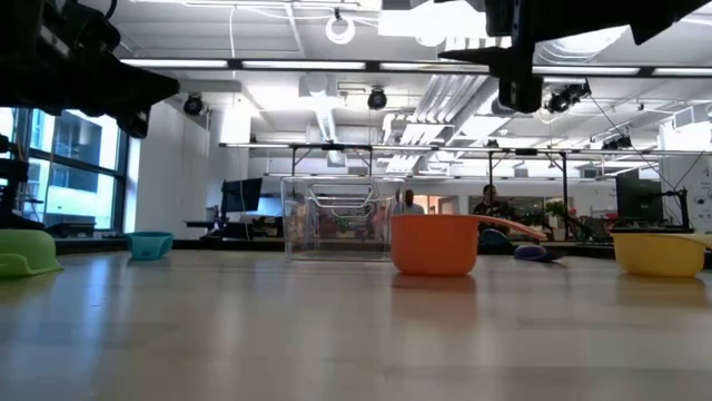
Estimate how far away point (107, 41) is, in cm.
41.4
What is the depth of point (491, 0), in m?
0.400
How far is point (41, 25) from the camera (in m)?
0.301
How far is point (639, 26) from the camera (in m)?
0.357
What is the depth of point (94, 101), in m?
0.400
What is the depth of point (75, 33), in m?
0.372
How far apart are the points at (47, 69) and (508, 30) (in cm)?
44.2
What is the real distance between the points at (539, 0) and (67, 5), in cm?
47.3
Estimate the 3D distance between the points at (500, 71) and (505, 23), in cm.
6.9
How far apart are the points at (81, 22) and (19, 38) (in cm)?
9.6
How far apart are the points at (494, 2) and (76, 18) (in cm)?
44.2
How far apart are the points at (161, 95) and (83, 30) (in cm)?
10.1
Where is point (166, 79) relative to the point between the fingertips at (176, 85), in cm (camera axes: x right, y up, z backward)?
-0.8, 0.4, 0.6
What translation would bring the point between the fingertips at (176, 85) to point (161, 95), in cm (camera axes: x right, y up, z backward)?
-1.5, -1.1, 0.2
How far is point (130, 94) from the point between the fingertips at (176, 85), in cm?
4.5
